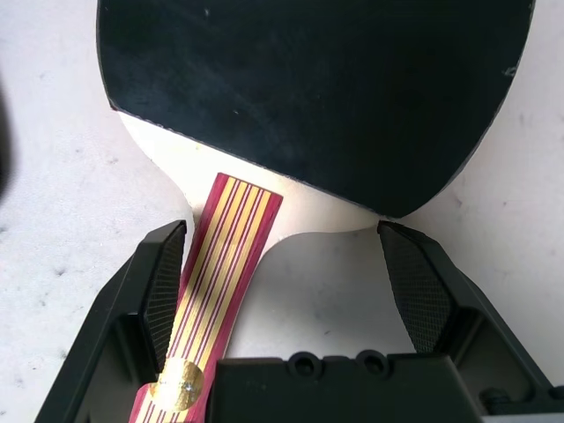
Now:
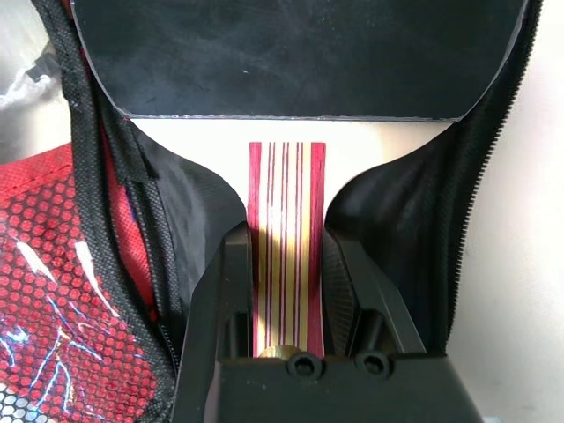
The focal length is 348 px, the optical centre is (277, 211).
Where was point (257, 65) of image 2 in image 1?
moved
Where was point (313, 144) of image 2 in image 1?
moved
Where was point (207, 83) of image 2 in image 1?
moved
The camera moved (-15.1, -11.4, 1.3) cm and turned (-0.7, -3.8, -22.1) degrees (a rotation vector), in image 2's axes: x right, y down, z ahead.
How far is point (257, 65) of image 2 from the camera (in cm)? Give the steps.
Same point in image 1: it moved, so can't triangulate
Estimated depth ≈ 10.8 cm
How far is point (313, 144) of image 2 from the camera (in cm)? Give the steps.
Same point in image 1: it moved, so can't triangulate
Estimated depth ≈ 11.3 cm
